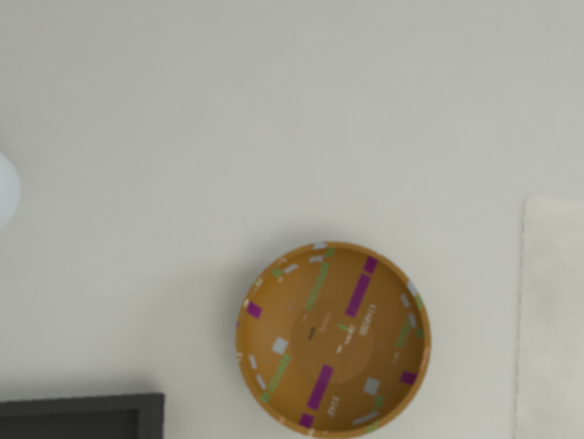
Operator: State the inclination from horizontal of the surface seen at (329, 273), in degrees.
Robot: 37
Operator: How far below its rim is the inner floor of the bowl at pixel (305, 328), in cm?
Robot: 2.7
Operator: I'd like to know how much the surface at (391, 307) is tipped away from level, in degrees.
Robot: 38
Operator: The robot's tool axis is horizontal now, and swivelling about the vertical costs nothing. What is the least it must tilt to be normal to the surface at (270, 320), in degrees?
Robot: 54
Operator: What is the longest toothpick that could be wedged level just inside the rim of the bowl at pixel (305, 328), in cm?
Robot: 10.3
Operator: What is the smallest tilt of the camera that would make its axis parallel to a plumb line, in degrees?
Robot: 20
